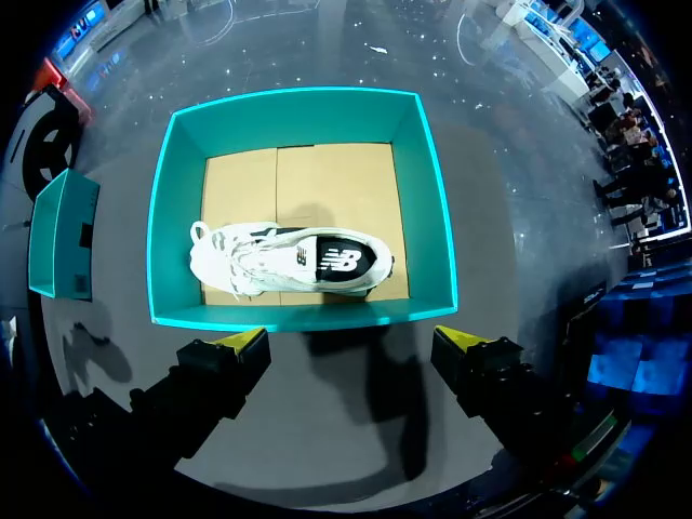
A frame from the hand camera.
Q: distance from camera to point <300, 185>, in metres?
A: 0.368 metres
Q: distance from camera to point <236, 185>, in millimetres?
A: 354 millimetres
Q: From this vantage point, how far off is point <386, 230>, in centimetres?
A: 37.8 centimetres
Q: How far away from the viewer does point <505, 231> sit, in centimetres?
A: 41.9 centimetres
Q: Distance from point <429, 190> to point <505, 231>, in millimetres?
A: 285 millimetres
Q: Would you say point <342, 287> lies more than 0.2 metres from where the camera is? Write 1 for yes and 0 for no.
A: 1
